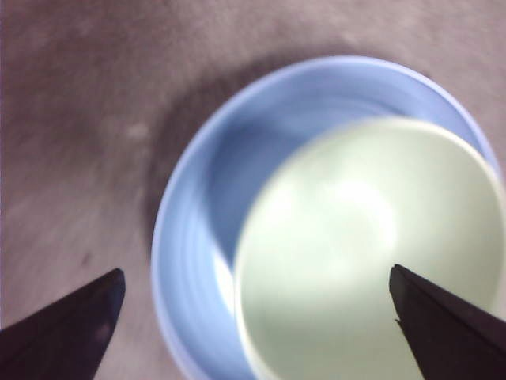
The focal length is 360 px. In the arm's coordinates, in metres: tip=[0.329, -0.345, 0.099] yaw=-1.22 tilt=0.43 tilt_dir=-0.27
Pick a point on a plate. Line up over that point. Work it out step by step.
Plate: pixel (198, 237)
Spot straight below the gripper: (244, 260)
Offset right in the image: about -0.015 m
Offset up in the image: about 0.005 m
Image right, in the arm's axes = (cos(yaw), sin(yaw)) = (cos(-1.22), sin(-1.22)) = (0.344, -0.939)
Image up, in the arm's axes = (-sin(yaw), cos(yaw)) = (0.939, 0.344)
Move = offset right * image right + offset up * image up = -0.015 * (0.344, -0.939) + 0.005 * (0.939, 0.344) = (0.000, 0.016) m
New position = tip + move = (0.329, -0.345) + (0.000, 0.016) = (0.329, -0.329) m
Length of the move = sqrt(0.000^2 + 0.016^2) = 0.016 m
Lined up before the move (within 0.02 m)? 0.016 < 0.02, so yes
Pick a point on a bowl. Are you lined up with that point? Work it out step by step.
Bowl: pixel (363, 253)
Spot straight below the gripper: (244, 260)
Offset right in the image: about 0.081 m
Offset up in the image: about -0.009 m
Image right, in the arm's axes = (cos(yaw), sin(yaw)) = (cos(-1.22), sin(-1.22)) = (0.344, -0.939)
Image up, in the arm's axes = (-sin(yaw), cos(yaw)) = (0.939, 0.344)
Move = offset right * image right + offset up * image up = 0.081 * (0.344, -0.939) + (-0.009) * (0.939, 0.344) = (0.019, -0.079) m
New position = tip + move = (0.329, -0.345) + (0.019, -0.079) = (0.348, -0.424) m
Length of the move = sqrt(0.019^2 + (-0.079)^2) = 0.081 m
Lined up (within 0.02 m)? 0.081 >= 0.02, so no
